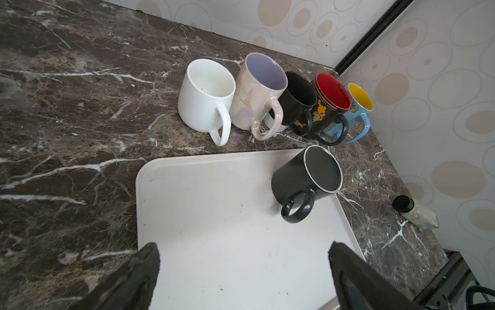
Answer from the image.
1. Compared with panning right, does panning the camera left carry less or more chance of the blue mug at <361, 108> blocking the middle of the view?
Less
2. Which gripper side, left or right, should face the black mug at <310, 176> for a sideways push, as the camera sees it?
Right
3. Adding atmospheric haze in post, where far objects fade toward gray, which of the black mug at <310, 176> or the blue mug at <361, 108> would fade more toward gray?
The blue mug
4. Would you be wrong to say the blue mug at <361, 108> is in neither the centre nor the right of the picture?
Yes
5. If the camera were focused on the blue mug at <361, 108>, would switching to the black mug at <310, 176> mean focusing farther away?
No
